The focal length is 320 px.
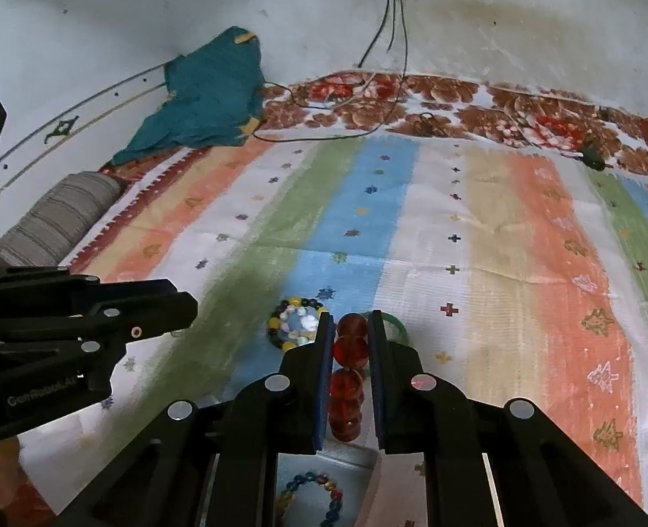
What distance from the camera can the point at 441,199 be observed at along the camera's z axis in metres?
0.467

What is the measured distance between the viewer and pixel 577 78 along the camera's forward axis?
59.3 cm

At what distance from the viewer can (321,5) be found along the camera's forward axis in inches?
29.90

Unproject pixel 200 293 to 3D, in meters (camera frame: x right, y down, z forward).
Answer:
(-0.159, 0.040, 0.387)

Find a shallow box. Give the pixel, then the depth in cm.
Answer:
[356,468], 21.8 cm

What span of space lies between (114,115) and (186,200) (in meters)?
0.665

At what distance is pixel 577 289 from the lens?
0.974ft

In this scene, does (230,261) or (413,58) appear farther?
(413,58)

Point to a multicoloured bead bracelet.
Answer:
(310, 511)

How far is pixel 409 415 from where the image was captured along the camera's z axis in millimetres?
71

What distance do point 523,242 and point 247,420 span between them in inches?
16.82

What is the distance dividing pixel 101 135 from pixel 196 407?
1139 mm

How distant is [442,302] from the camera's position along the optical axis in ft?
1.078

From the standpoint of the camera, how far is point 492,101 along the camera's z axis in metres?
0.688

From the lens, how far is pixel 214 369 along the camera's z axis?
0.304m

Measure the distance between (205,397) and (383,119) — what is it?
28.73 inches

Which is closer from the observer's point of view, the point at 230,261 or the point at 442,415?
the point at 442,415

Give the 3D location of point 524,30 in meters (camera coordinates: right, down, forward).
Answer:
(0.556, -0.667, 0.581)

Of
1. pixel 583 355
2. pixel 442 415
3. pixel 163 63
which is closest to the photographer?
pixel 442 415
